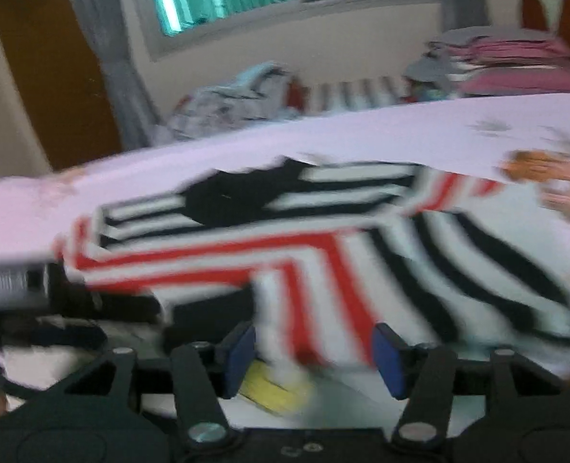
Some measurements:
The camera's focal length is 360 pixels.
the folded sleeve seen at (418, 266) distance from viewpoint: 0.24 meters
the spot at pixel (292, 378) to the folded sleeve seen at (418, 266) straight line: 0.12 meters
closer to viewer the spot at pixel (128, 86) vs the spot at pixel (404, 102): The spot at pixel (404, 102)
